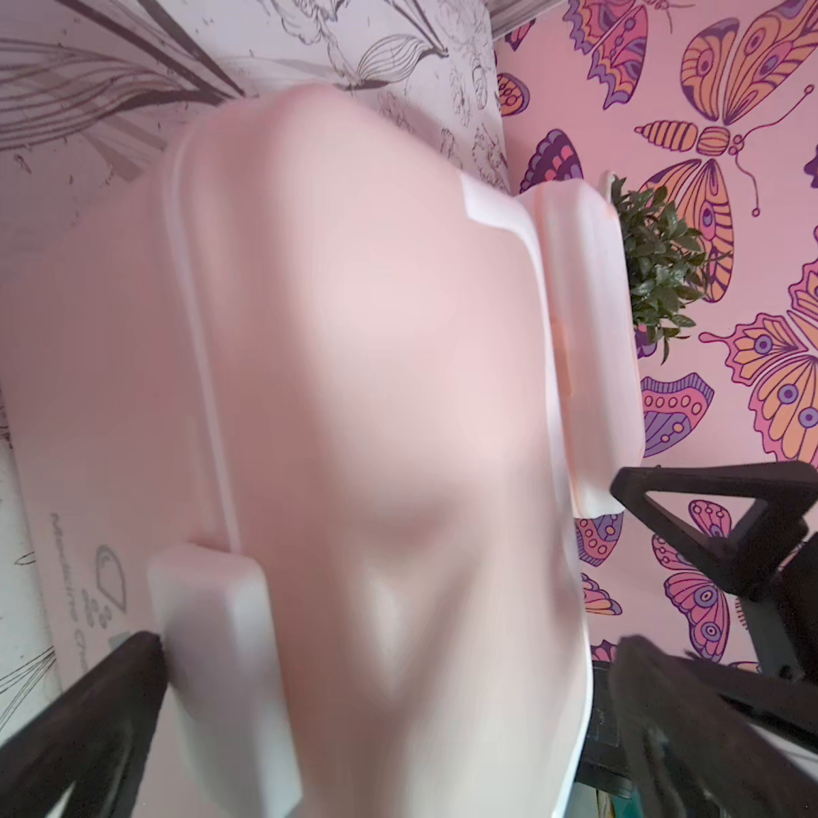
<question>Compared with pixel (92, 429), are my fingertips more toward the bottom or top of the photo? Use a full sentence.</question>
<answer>The fingertips are nearer the bottom of the photo than pixel (92, 429).</answer>
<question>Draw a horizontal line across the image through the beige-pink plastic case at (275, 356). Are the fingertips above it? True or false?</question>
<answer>False.</answer>
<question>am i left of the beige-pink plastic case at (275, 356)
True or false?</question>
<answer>False</answer>
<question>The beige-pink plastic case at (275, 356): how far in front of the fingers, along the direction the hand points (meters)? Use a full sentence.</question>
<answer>The remaining forward travel before the fingers are even with the beige-pink plastic case at (275, 356) is 0.012 m.</answer>
